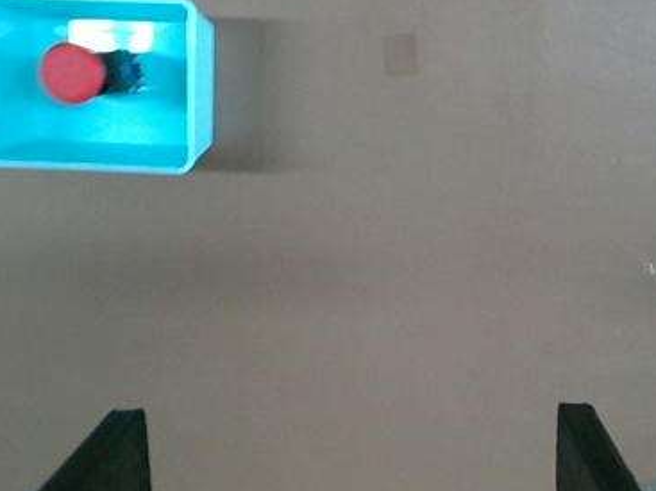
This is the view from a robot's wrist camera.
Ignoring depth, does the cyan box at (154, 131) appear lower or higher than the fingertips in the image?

Higher.

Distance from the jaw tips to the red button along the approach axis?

~26 cm.

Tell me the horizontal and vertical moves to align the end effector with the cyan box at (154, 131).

17 cm left, then 5 cm up.

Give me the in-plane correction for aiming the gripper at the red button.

19 cm left, then 10 cm up.

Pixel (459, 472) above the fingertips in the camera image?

No.

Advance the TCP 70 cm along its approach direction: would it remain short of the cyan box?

No.

